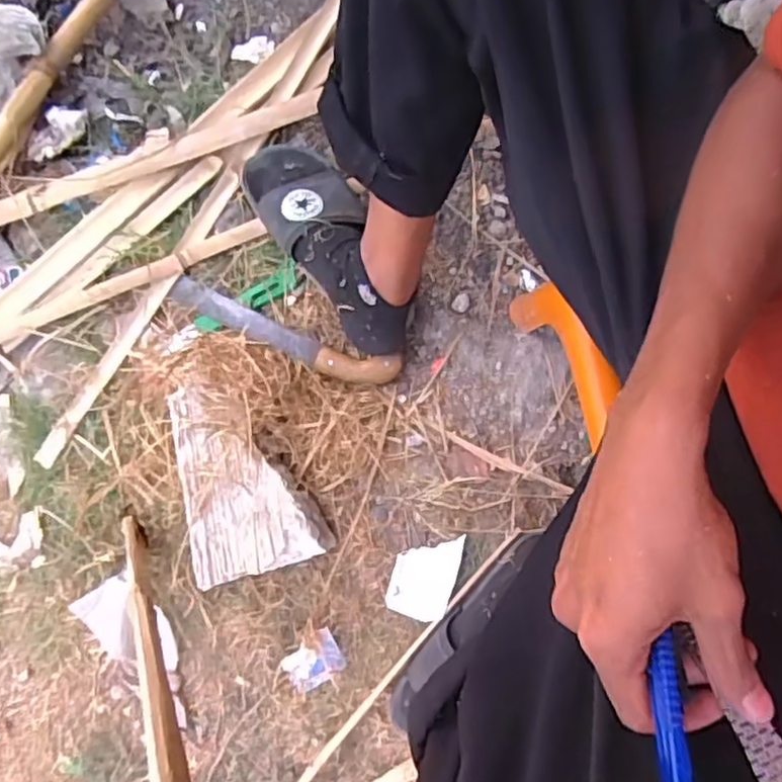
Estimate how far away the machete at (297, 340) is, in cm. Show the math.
Edge pixels: (170, 294), (396, 377)
Actual size ≈ 27.0 cm
Apparent size = √((396 - 170)² + (377 - 294)²) = 241 px
Focal length ≈ 680 px
Distance from the camera = focal length · actual size / apparent size = 680 · 27.0 / 241 = 76.2 cm
